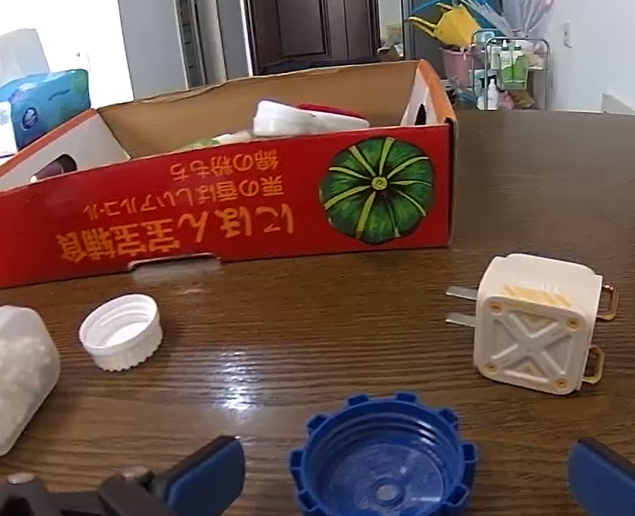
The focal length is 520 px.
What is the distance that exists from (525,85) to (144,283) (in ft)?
5.737

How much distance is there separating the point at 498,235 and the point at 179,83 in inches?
132.13

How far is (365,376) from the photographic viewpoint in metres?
0.201

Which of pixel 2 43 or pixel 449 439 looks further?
pixel 2 43

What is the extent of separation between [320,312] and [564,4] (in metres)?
1.799

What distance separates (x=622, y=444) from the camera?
0.148 meters

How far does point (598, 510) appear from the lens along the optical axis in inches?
3.72

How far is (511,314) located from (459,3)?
8.494 ft

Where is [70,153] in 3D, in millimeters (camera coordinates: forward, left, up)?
(432, 227, 99)

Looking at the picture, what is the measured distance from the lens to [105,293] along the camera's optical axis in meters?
0.295

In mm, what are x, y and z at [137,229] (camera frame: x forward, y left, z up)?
(290, 105, 18)

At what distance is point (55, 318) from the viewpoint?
279 millimetres

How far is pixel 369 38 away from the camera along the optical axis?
14.334 ft

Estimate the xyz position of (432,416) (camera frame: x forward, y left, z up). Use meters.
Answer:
(0.152, -0.035, -0.049)

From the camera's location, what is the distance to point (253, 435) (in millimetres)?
183

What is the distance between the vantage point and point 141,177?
0.272 meters

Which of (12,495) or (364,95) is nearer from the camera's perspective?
(12,495)

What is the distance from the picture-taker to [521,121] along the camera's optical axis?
48.6 centimetres

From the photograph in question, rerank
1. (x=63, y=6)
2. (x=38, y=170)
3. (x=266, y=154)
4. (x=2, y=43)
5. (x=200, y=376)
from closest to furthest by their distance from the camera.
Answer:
1. (x=200, y=376)
2. (x=266, y=154)
3. (x=38, y=170)
4. (x=2, y=43)
5. (x=63, y=6)

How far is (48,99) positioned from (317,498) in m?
0.480

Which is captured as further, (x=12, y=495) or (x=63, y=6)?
(x=63, y=6)

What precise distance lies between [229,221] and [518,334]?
0.555ft

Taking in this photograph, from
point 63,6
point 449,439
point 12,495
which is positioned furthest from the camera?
point 63,6
